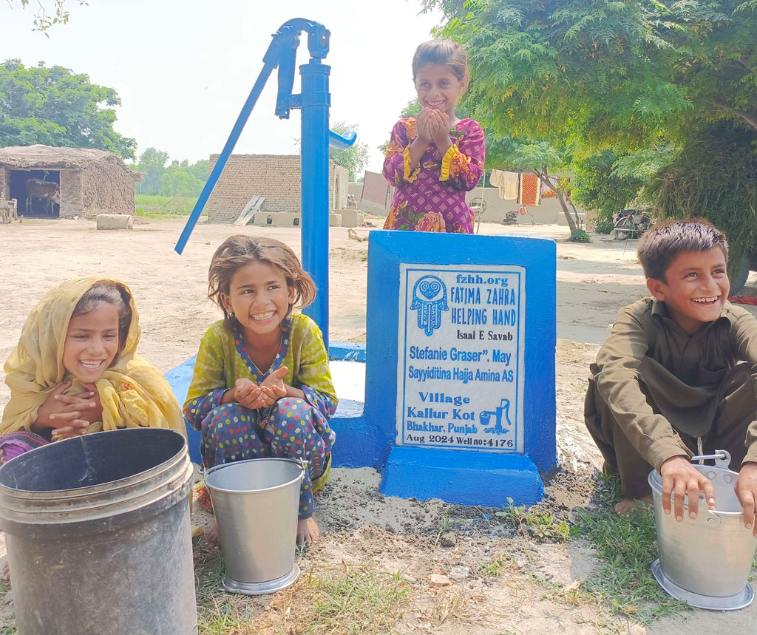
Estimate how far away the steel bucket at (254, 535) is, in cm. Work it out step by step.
Edges: (254, 459), (254, 594)
Actual size ≈ 37.4 cm
Apparent size = 594 − 459 = 135 px
Focal length ≈ 610 px
Distance = focal length × actual size ÷ apparent size = 610 × 37.4 ÷ 135 = 169.0 cm
